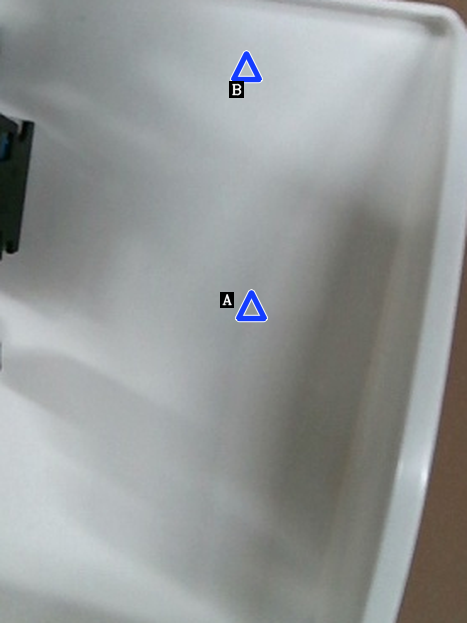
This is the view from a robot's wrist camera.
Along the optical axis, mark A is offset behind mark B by 2.2 cm.
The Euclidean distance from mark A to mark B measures 5.8 cm.
